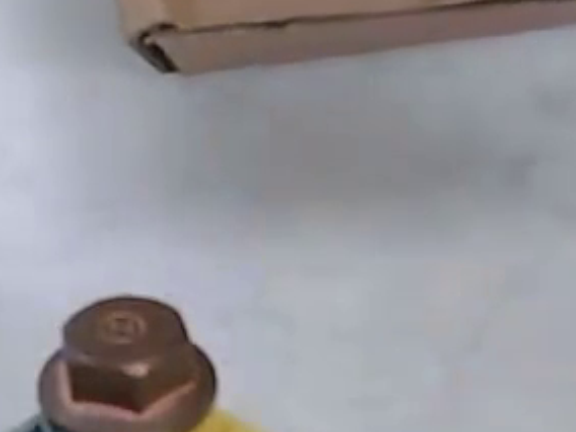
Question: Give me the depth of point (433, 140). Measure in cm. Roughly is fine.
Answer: 16 centimetres.

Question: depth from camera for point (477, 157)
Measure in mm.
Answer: 163 millimetres.

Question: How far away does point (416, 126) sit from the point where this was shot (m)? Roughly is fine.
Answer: 0.16 metres.

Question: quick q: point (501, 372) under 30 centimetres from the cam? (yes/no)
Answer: Yes.

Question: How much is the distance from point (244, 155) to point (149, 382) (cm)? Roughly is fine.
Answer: 6 centimetres.

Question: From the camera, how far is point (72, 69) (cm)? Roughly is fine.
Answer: 16 centimetres.

